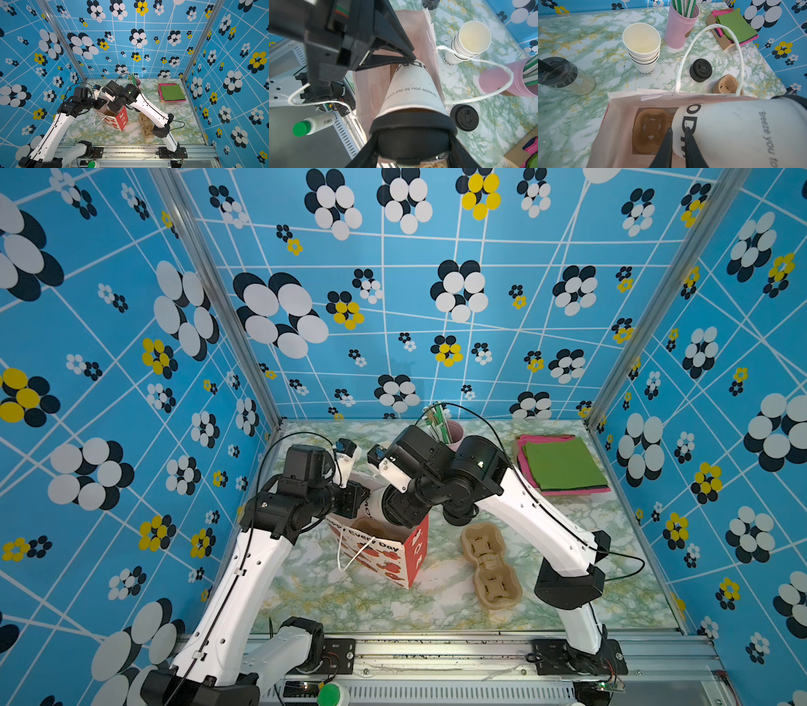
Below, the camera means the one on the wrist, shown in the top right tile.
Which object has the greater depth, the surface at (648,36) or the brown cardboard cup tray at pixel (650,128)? The brown cardboard cup tray at pixel (650,128)
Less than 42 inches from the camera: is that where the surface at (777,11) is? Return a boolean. True
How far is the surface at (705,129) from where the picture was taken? ~3.5 inches
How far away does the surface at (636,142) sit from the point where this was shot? ~10.0 inches
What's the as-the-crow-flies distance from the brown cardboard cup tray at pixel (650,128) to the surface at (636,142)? ~2.4 inches
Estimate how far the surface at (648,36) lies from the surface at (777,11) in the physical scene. ~29.8 inches
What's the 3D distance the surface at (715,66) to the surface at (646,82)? ~13.3 inches
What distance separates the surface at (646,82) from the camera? ~14.1 inches
